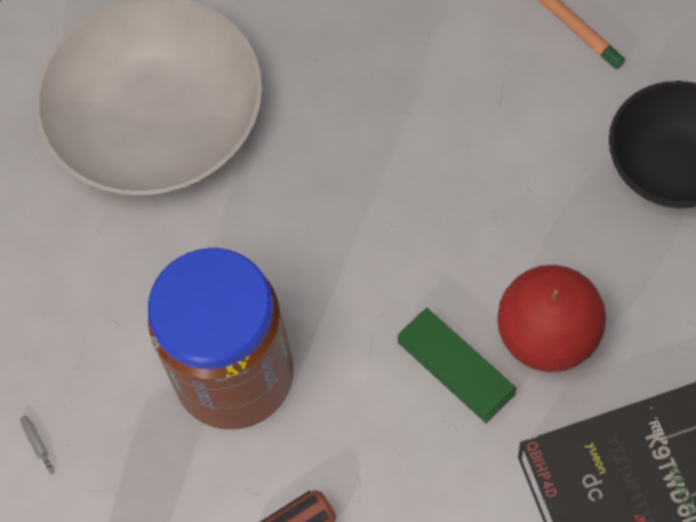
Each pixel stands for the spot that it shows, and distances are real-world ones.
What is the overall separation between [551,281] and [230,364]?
20.2cm

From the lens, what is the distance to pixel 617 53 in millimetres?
1043

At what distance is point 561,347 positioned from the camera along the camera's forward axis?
3.008 feet

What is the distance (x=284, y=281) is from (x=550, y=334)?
0.602ft

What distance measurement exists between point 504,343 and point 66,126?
1.085 feet

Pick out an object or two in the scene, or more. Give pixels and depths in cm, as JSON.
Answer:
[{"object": "block", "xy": [457, 364], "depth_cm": 95.1}, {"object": "jar", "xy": [221, 337], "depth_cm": 85.7}, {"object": "pen", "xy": [556, 6], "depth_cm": 106.2}, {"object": "plug", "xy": [36, 442], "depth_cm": 95.4}]

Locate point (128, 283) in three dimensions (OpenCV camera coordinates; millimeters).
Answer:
(-143, 14, 1004)

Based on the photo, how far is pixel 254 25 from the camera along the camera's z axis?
1080 mm

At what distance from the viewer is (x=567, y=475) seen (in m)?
0.90

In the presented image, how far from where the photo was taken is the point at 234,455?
0.95m

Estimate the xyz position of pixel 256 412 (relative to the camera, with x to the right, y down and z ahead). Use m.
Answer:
(-0.056, 0.092, 0.935)

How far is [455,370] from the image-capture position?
950mm

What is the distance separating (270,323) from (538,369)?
17.5 cm

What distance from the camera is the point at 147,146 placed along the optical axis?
1040 mm

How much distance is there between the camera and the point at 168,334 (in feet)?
2.82

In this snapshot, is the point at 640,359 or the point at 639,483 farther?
the point at 640,359
